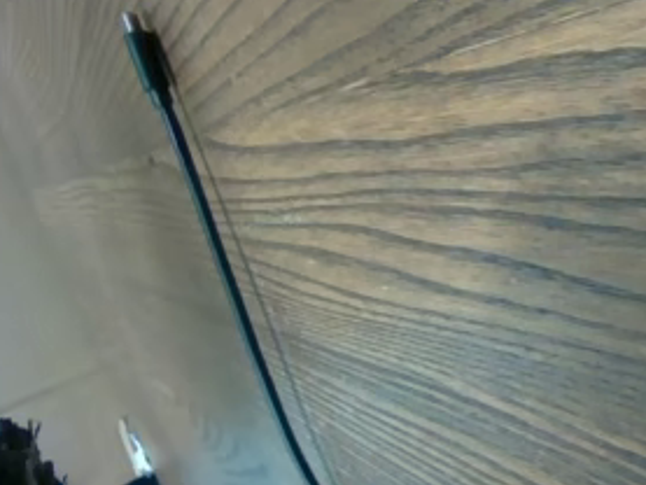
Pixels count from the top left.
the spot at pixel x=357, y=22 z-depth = 5.7 inches.
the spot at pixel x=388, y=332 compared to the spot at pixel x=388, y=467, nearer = The spot at pixel x=388, y=332.
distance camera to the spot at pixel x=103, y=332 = 32.7 inches.
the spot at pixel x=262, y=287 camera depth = 10.7 inches.
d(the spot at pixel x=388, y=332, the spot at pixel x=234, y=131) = 3.1 inches.
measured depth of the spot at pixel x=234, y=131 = 9.1 inches.
